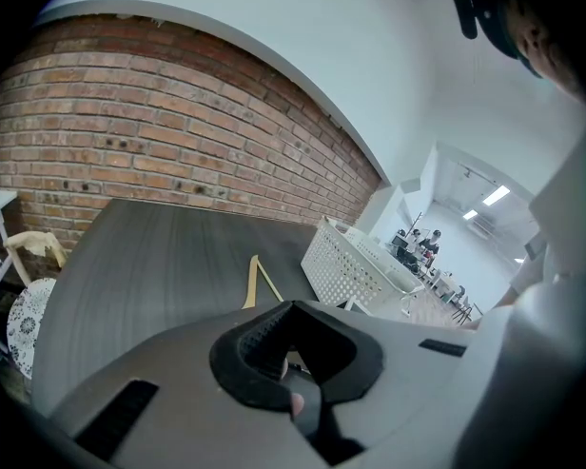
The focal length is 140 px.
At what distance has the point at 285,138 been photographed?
0.616m

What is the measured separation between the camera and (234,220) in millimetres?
639

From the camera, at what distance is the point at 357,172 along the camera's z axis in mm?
1070

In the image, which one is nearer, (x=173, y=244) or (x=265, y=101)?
(x=173, y=244)

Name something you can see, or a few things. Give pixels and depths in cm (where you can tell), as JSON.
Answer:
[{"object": "table", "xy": [176, 263], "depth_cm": 30.4}, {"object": "hanger", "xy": [254, 279]}, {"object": "container", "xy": [352, 264], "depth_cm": 35.3}]

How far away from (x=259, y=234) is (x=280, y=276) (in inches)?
9.68

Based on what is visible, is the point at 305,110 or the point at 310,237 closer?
the point at 305,110

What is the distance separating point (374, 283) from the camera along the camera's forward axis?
0.289 metres

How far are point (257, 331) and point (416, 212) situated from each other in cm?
412.9

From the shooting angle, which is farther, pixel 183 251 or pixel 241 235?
pixel 241 235

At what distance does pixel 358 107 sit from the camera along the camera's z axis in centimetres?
56.2

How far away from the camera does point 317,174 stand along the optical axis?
858 millimetres

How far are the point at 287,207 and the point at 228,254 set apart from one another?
53.3 centimetres

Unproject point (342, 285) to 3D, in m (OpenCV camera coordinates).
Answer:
(0.135, 0.140, 0.368)

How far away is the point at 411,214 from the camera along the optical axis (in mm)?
2579

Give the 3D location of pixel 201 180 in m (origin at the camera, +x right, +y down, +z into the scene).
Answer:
(-0.385, -0.227, 0.518)

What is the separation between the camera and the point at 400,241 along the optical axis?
221.7cm

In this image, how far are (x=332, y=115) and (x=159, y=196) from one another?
89.9cm
